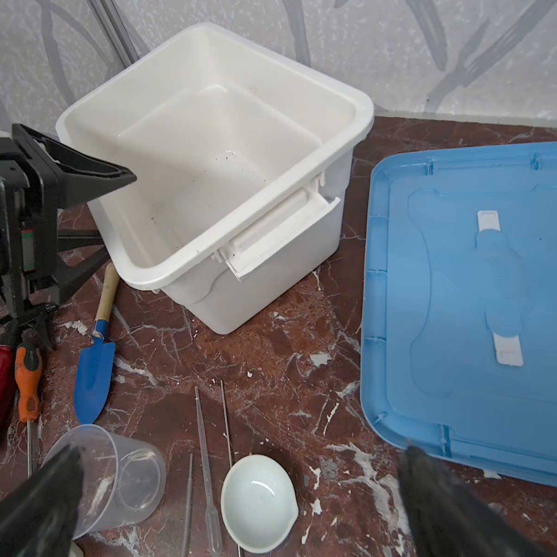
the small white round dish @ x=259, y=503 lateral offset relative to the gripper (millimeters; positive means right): 23
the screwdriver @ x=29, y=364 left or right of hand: left
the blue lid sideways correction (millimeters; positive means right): 281
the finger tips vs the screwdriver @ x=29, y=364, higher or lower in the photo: lower
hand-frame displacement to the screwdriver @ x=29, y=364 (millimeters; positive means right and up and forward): (-270, -194, 267)
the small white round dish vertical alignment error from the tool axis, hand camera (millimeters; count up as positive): -204
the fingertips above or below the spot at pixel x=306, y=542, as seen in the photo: above
